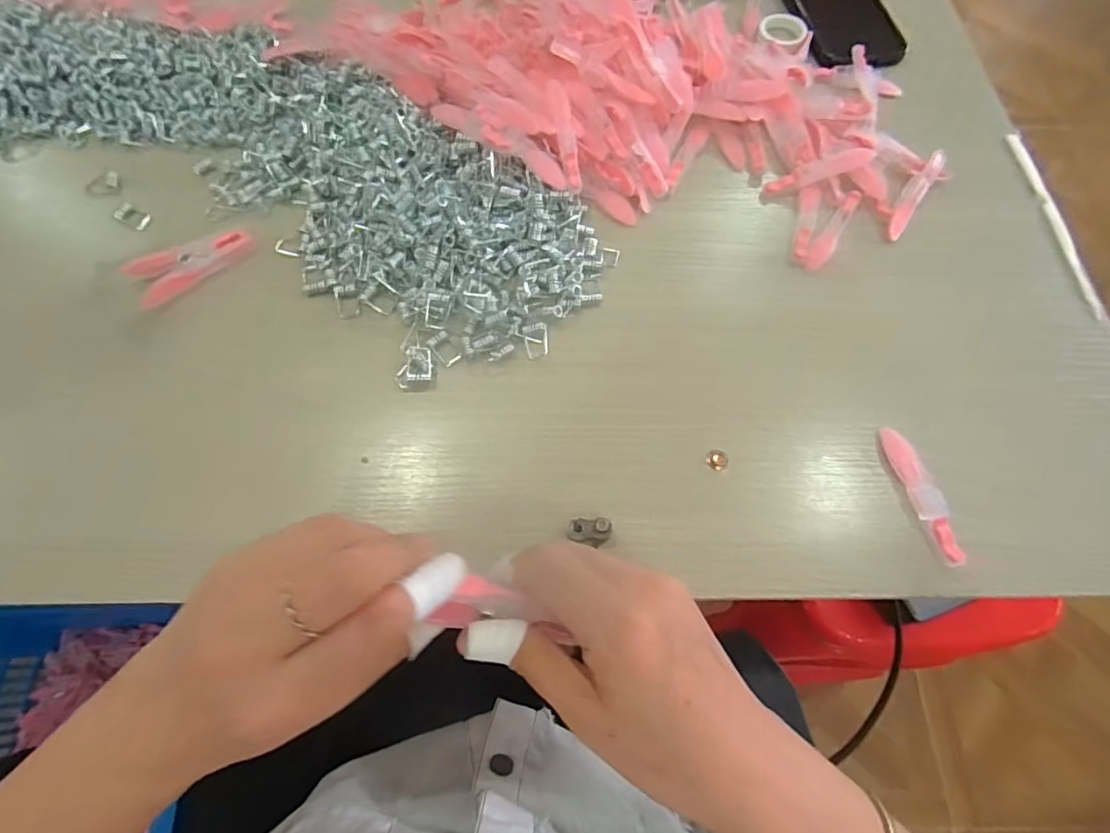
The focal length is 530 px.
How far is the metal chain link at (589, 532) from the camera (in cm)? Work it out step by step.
Endpoints: (565, 531), (612, 531)
Real size ≈ 2.5 cm
Size in the image = 612 - 565 = 47 px
Depth = focal length * real size / size in the image = 530 * 2.5 / 47 = 28.2 cm
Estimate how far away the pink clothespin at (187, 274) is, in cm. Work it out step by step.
Endpoints: (141, 297), (254, 241)
Real size ≈ 8.1 cm
Size in the image = sqrt((254 - 141)^2 + (297 - 241)^2) = 126 px
Depth = focal length * real size / size in the image = 530 * 8.1 / 126 = 34.1 cm
